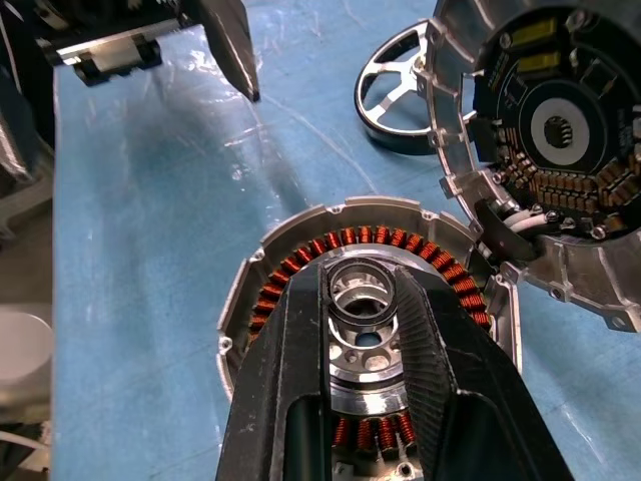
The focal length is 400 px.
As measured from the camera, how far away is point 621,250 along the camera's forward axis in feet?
0.293

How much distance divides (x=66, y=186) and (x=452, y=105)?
0.717 feet

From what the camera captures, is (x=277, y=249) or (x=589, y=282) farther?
(x=277, y=249)

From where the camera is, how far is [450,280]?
0.436 ft

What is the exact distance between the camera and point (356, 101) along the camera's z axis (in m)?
0.212

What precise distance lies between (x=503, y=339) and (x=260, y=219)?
4.58 inches

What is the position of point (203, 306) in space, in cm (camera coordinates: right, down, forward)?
(-4.7, 2.7, 16.7)

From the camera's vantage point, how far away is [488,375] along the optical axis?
63mm

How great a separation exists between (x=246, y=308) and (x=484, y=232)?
0.081m

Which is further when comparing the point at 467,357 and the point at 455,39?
the point at 455,39

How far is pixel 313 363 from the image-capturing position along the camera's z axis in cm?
6.4

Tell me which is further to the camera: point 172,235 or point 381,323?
point 172,235

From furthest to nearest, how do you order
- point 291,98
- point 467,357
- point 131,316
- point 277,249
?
point 291,98, point 131,316, point 277,249, point 467,357

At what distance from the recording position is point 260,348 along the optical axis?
0.070m

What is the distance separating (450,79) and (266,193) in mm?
110

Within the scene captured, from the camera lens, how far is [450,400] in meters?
0.060

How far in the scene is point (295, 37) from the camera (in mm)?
292

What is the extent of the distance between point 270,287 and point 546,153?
91 millimetres

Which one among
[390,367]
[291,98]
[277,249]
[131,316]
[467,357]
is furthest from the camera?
[291,98]

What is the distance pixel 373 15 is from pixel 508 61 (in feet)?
0.772

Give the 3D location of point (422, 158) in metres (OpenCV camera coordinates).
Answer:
(0.053, -0.042, 0.198)

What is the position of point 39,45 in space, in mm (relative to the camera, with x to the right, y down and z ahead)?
(-106, -76, 150)

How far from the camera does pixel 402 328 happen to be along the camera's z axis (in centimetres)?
9.3
